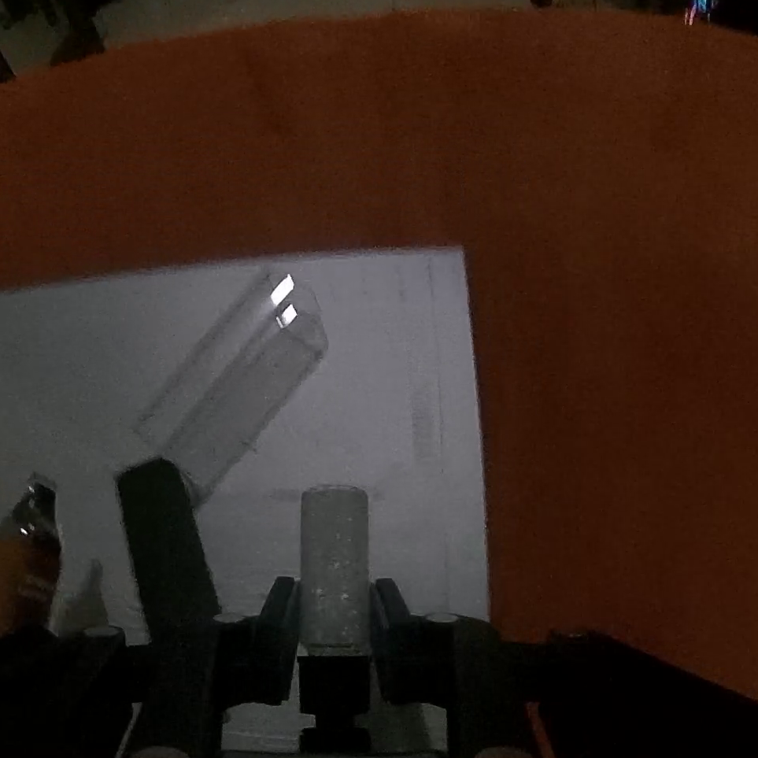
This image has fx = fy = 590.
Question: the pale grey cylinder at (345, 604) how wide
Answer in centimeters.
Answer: 1.5 centimeters

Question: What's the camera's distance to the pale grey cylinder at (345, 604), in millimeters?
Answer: 127 millimeters

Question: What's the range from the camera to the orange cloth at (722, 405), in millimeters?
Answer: 246 millimeters

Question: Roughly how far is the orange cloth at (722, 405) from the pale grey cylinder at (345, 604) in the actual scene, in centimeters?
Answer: 23.0 centimeters

